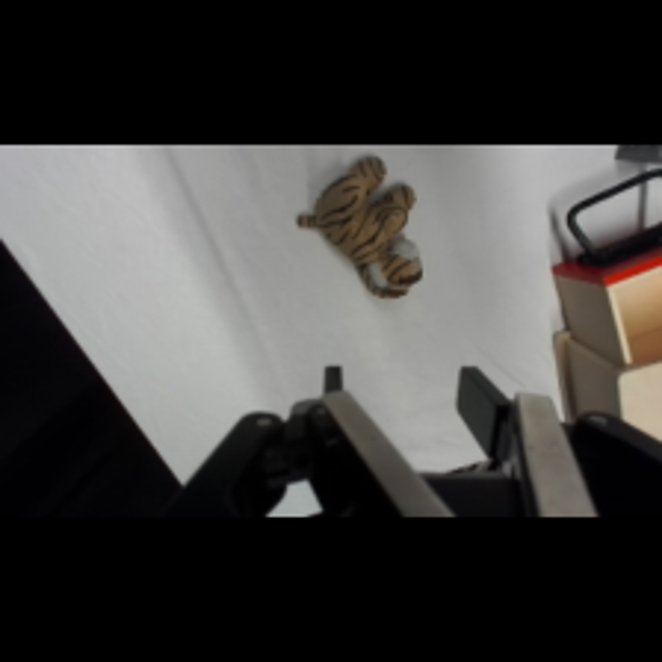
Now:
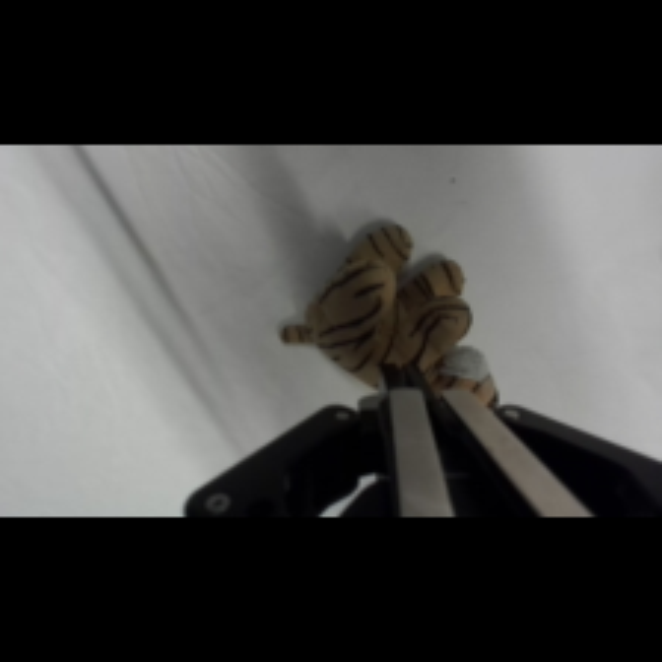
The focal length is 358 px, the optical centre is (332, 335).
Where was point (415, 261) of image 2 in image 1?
[387, 184]
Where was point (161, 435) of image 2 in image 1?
[212, 278]
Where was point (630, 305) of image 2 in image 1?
[521, 235]
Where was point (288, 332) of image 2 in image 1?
[301, 219]
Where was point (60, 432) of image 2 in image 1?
[150, 266]
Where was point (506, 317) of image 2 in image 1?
[441, 231]
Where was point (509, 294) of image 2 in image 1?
[444, 215]
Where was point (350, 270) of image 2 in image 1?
[342, 176]
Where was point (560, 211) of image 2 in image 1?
[484, 163]
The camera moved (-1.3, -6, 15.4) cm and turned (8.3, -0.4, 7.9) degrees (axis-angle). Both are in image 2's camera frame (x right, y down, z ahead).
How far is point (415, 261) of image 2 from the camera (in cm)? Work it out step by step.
Match in image 1: (387, 184)
Lens distortion: small
Corrected for the turn = (387, 184) rotated by (-8.3, 0.4, -7.9) degrees = (370, 236)
Parallax in x = 370 - 415 = -45 px
Pixels from centre = 370 - 332 = 38 px
Depth = (focal length · move right - pixels from centre · move ahead) / parallax = (358 · (-1.3) - 38 · 15.4) / (-45) = (-465.4 - 585.2) / (-45) = -1050.6 / (-45) = 23.3 cm
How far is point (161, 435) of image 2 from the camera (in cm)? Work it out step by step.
Match in image 1: (212, 278)
Lens distortion: small
Corrected for the turn = (212, 278) rotated by (-8.3, 0.4, -7.9) degrees = (213, 347)
Parallax in y = 347 - 435 = -88 px
Pixels from centre = 347 - 335 = 12 px
Depth = (focal length · move down - pixels from centre · move ahead) / parallax = (358 · (-6) - 12 · 15.4) / (-88) = (-2148 - 184.8) / (-88) = -2332.8 / (-88) = 26.5 cm
